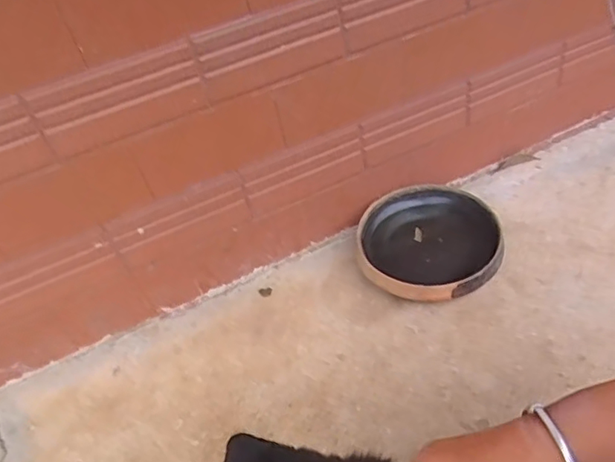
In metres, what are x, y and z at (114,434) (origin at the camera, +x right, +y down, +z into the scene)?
(-0.261, 0.275, 0.750)

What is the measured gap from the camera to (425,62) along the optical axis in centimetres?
81.6

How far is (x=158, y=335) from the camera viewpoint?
86.1 centimetres

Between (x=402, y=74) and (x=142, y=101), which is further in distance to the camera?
(x=402, y=74)

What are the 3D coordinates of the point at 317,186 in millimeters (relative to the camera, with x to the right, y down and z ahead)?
(16, -71, 869)

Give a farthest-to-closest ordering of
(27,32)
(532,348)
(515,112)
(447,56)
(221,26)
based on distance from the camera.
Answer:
(515,112) → (447,56) → (532,348) → (221,26) → (27,32)

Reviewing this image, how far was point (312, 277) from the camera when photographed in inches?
35.19

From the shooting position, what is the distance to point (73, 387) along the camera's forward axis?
2.657 ft

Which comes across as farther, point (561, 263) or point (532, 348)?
point (561, 263)

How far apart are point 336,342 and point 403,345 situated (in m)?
0.097

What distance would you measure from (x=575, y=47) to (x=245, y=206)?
0.626 meters

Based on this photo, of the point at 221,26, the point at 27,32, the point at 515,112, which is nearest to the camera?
the point at 27,32

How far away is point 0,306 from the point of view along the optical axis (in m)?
0.754

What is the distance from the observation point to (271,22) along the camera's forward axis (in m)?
0.682

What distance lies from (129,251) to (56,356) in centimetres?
21.2

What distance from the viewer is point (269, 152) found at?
79.4 centimetres

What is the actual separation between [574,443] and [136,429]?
62.0cm

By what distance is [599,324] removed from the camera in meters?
0.747

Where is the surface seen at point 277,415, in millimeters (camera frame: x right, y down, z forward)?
(-40, 248, 732)

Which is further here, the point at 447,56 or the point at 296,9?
the point at 447,56

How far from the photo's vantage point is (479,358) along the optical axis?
2.429 feet

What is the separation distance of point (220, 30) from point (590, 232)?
25.36 inches

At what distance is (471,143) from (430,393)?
45.7cm
